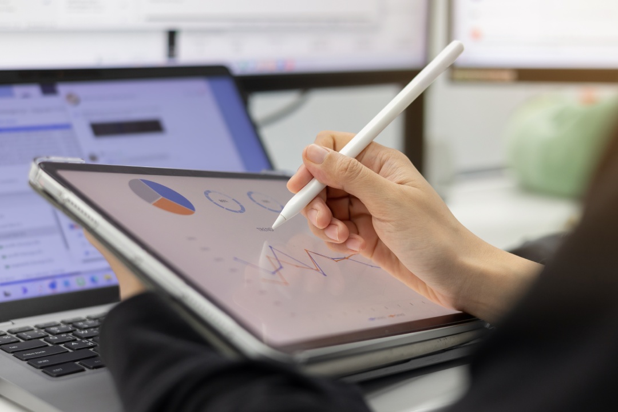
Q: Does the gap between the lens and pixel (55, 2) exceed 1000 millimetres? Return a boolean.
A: False
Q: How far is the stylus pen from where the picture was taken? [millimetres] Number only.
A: 613
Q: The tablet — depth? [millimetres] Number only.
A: 527
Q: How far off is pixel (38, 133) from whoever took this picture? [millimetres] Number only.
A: 678
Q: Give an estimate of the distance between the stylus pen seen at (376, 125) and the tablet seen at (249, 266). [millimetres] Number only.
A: 139
